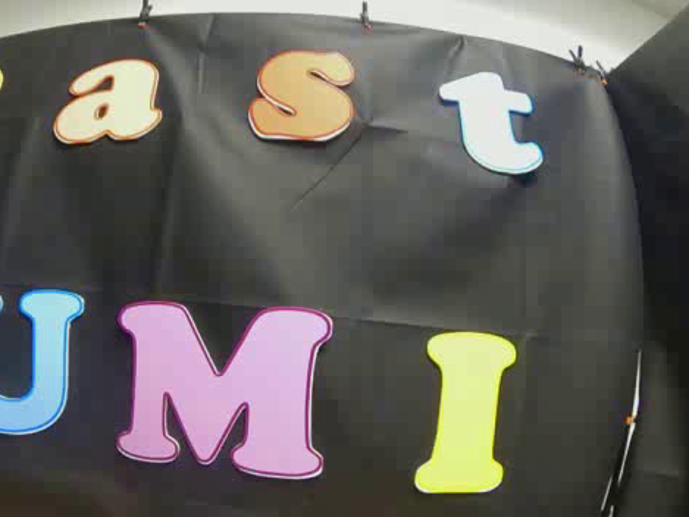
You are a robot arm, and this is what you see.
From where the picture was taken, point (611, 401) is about 767 millimeters away.
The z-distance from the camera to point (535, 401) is 757 millimeters.
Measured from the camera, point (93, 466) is 683 millimeters away.
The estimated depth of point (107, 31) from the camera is 940 millimeters.
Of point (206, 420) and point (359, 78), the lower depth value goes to point (206, 420).
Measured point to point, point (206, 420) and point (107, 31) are 1056 millimeters apart.
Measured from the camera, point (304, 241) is 819 millimeters away.
